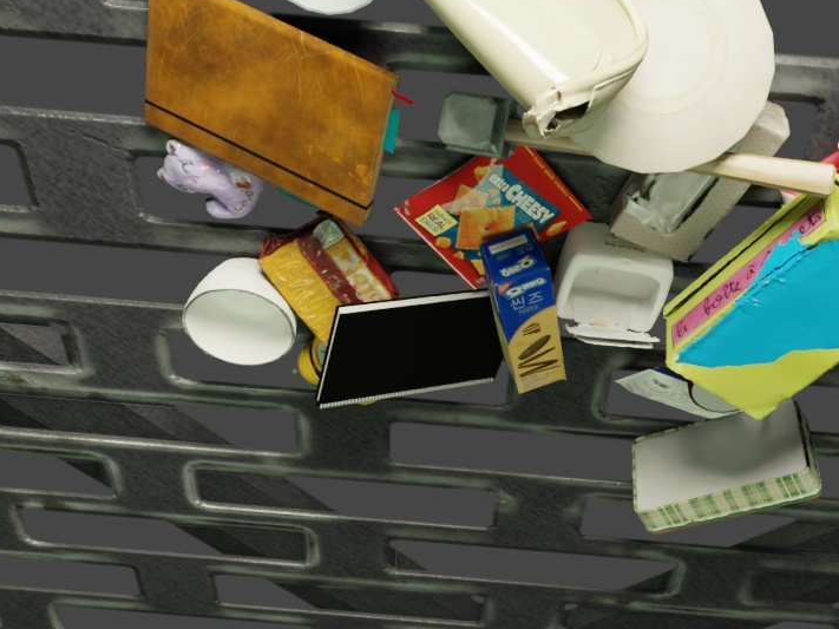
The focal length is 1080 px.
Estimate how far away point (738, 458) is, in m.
1.198
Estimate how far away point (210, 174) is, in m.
1.023
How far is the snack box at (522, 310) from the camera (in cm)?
108.8
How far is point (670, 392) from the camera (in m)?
1.176
